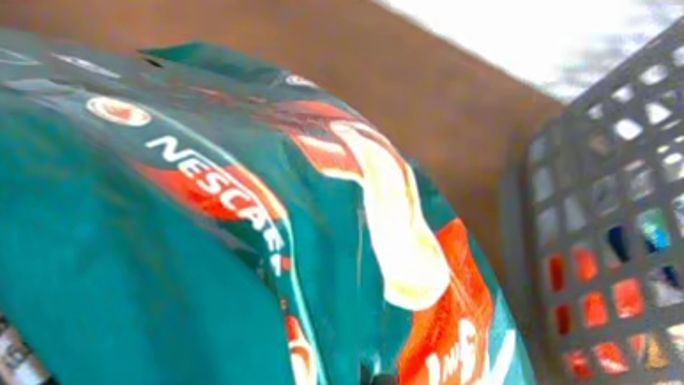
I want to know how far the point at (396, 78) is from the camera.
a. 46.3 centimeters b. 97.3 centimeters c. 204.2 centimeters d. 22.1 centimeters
a
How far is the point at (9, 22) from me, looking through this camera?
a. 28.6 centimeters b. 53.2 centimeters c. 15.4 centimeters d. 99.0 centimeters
a
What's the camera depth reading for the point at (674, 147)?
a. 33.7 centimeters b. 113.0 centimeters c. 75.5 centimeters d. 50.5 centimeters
a
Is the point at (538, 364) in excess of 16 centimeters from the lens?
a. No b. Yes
b
